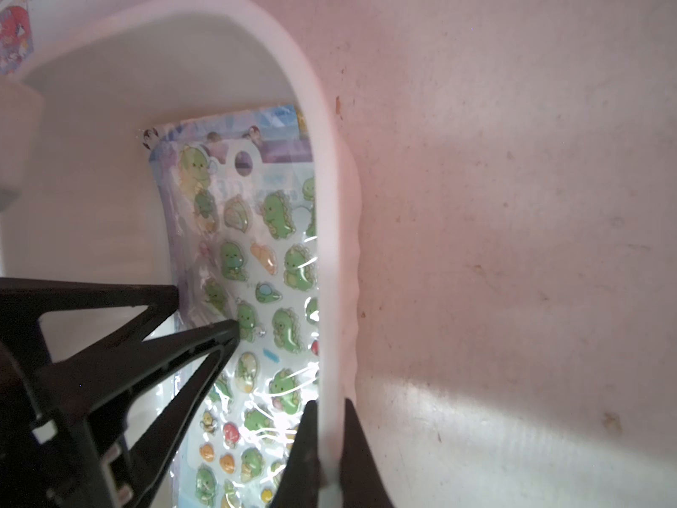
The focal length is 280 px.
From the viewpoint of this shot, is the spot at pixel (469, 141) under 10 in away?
yep
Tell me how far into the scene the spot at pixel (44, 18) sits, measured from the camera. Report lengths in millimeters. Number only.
207
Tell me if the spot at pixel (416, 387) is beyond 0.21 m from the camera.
nope
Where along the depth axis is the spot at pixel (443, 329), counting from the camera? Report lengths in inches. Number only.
4.8
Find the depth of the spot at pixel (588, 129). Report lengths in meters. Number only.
0.100
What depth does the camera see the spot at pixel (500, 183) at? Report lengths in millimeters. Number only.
110
